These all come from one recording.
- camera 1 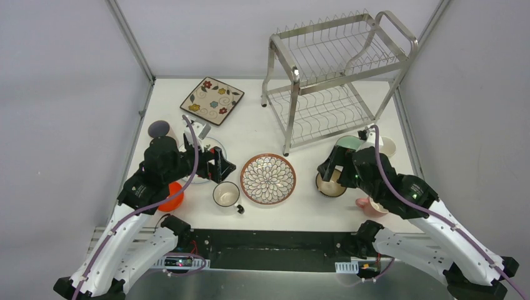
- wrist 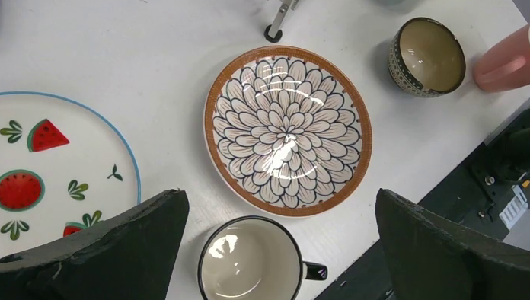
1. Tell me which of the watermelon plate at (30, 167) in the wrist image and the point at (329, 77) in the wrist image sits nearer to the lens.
watermelon plate at (30, 167) in the wrist image
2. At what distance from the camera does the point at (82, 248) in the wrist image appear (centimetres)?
8.2
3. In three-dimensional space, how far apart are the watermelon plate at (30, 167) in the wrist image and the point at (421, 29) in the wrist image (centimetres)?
50.5
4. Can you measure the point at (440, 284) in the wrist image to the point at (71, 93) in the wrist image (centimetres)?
38.7
